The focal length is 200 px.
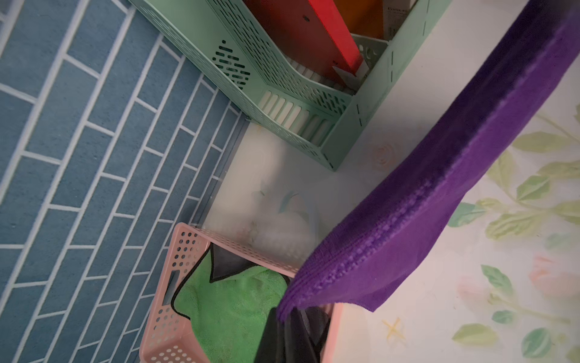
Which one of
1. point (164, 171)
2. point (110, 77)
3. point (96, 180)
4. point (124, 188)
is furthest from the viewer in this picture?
point (164, 171)

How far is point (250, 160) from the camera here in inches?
18.29

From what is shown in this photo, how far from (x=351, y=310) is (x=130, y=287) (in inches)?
17.35

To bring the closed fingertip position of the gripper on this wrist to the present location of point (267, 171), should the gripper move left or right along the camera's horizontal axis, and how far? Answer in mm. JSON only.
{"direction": "left", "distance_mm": 39}

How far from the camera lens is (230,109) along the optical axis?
1.442ft

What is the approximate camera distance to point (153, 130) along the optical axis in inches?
13.52

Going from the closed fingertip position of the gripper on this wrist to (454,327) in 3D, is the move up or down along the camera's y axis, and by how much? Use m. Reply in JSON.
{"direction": "down", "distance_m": 0.117}

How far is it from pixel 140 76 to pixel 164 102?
0.046m

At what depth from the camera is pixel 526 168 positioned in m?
0.259

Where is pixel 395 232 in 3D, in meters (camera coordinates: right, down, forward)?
(0.043, 0.016, 0.079)

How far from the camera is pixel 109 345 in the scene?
0.438 m

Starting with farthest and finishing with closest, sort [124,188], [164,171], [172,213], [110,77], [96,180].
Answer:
[172,213] → [164,171] → [124,188] → [96,180] → [110,77]

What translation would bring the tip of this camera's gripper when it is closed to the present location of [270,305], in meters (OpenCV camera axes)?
(-0.026, 0.143, 0.260)

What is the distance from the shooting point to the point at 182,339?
1.438ft

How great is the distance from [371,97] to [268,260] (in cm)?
29.1

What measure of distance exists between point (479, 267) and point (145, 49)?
0.538 metres

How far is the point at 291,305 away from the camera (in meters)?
0.078

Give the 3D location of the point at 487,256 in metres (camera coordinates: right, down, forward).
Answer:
(0.259, 0.082, 0.259)

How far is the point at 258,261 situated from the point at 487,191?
32.9 cm

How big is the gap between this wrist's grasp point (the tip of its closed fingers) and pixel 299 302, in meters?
0.018

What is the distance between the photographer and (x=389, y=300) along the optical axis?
29.5 cm

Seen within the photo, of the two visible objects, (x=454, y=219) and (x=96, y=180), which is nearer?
(x=454, y=219)

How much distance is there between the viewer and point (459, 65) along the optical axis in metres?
0.314

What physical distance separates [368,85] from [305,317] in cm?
33.2

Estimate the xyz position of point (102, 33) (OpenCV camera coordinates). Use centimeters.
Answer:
(-23.3, -18.5, 25.9)

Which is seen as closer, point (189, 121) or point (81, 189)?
point (81, 189)

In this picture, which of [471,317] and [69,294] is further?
[69,294]
